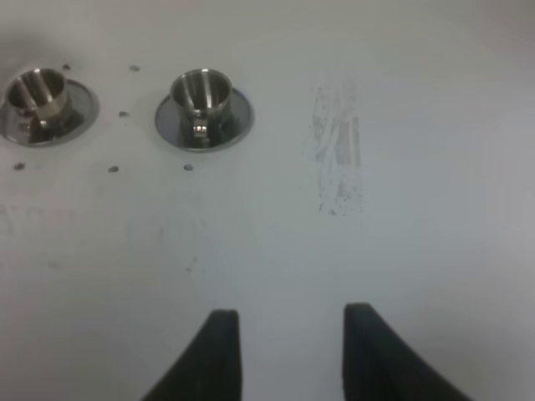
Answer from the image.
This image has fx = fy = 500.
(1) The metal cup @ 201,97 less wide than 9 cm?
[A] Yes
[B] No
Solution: [A] Yes
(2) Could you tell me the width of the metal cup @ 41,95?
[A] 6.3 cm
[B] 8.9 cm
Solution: [A] 6.3 cm
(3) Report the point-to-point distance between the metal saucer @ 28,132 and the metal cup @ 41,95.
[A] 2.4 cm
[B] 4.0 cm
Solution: [B] 4.0 cm
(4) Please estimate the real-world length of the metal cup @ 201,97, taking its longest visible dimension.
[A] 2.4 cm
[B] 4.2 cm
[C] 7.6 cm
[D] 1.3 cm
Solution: [C] 7.6 cm
